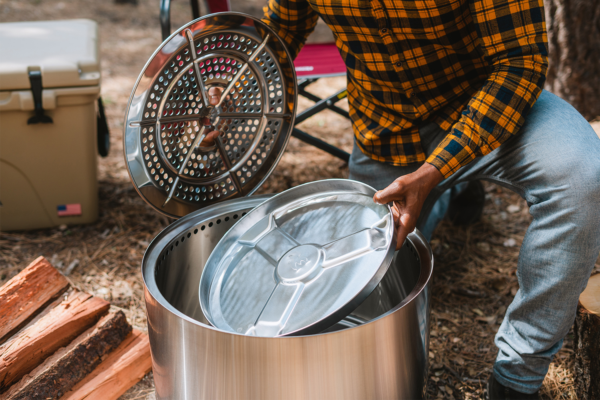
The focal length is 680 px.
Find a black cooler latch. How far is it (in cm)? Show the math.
Position in the image: (37, 99)
Edges: (34, 71), (40, 122)
Span in the image = sqrt((40 - 34)^2 + (122 - 71)^2) = 51 px
Real span: about 12.0 cm
Depth = focal length * real span / span in the image = 680 * 12.0 / 51 = 160.0 cm
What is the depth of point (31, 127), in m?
1.654
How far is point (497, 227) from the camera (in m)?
1.887
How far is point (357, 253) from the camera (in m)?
1.183
